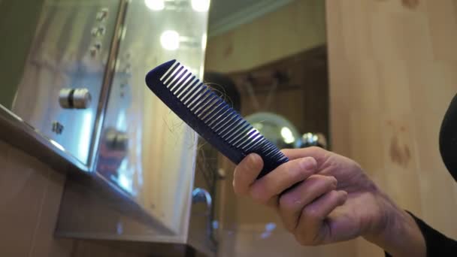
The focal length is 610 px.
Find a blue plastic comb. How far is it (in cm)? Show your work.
Pixel: (210, 116)
Edges: (150, 71), (275, 167)
Size in pixels = √((275 − 150)² + (167 − 71)²) = 158 px
True size ≈ 10.6 cm
Depth = focal length × true size ÷ size in pixels = 610 × 10.6 ÷ 158 = 40.9 cm
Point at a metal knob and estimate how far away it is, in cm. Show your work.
Pixel: (74, 98)
Edges: (59, 98), (91, 98)
Size in pixels = 91 − 59 = 32 px
True size ≈ 3.4 cm
Depth = focal length × true size ÷ size in pixels = 610 × 3.4 ÷ 32 = 64.8 cm
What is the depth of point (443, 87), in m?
0.84
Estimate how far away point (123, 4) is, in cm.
75.2
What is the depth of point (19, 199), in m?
0.61
